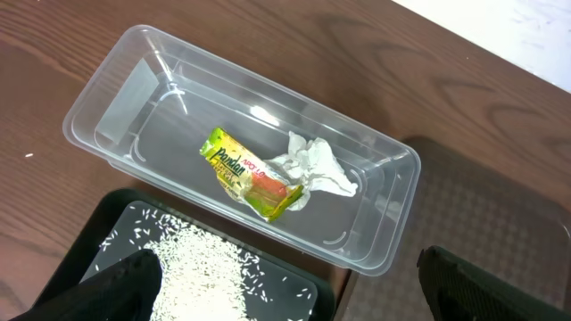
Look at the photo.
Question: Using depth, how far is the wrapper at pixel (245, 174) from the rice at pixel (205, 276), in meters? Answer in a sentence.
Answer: The distance separating the wrapper at pixel (245, 174) and the rice at pixel (205, 276) is roughly 0.126 m.

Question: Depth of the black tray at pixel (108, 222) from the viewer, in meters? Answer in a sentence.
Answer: Along the camera's viewing axis, the black tray at pixel (108, 222) is 0.325 m out.

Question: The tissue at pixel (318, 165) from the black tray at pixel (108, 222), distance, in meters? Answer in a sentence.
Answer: The straight-line distance between the tissue at pixel (318, 165) and the black tray at pixel (108, 222) is 0.247 m.

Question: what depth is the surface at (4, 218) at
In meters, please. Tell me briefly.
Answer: The surface at (4, 218) sits 0.319 m from the camera.

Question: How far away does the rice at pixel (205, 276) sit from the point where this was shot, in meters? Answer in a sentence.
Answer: In camera coordinates, the rice at pixel (205, 276) has a depth of 0.330 m.

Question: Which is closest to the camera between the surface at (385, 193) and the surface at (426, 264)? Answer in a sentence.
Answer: Between the surface at (385, 193) and the surface at (426, 264), the lens is nearest to the surface at (426, 264).

